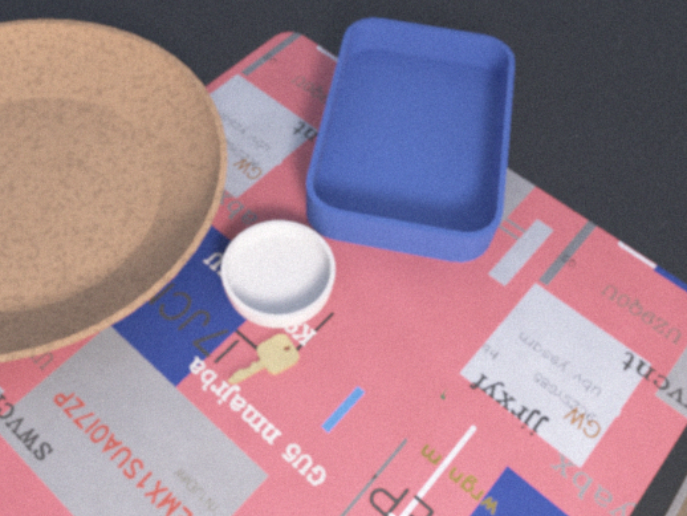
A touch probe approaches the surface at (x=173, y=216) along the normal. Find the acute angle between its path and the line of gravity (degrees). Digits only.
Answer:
28
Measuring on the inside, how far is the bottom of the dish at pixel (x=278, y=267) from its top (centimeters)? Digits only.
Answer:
1.3
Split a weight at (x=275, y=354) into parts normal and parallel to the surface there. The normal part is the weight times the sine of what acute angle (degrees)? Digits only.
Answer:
90
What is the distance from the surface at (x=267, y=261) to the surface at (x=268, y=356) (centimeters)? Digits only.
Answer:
6.6
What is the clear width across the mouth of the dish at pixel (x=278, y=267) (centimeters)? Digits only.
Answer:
6.5
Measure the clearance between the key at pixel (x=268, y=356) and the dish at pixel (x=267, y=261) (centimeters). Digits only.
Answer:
0.5
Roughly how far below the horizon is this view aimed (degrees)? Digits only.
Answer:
59
